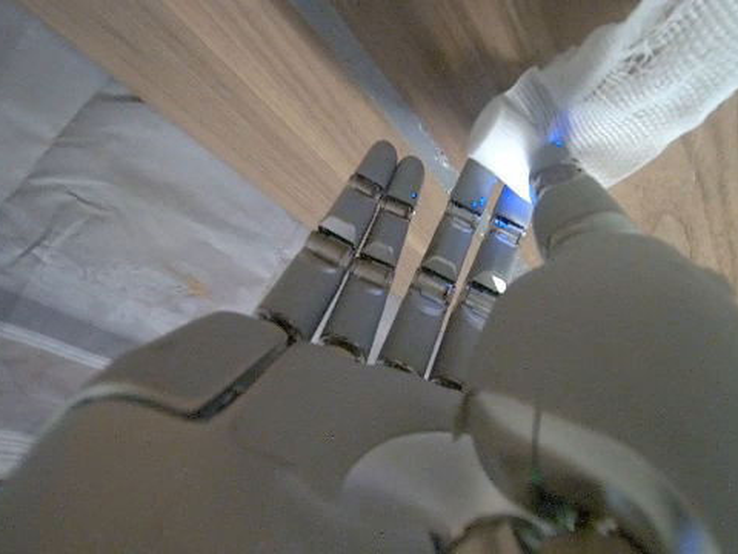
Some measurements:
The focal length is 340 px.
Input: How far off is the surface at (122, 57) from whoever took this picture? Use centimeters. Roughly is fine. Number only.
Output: 28
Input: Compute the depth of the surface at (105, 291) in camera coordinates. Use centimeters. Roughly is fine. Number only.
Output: 32
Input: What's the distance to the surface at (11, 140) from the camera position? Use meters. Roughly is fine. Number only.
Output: 0.29
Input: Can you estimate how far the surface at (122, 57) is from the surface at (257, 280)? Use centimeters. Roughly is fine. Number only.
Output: 20
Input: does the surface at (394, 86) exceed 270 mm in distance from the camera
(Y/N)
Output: N
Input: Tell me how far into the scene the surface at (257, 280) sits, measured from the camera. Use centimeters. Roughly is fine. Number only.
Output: 40
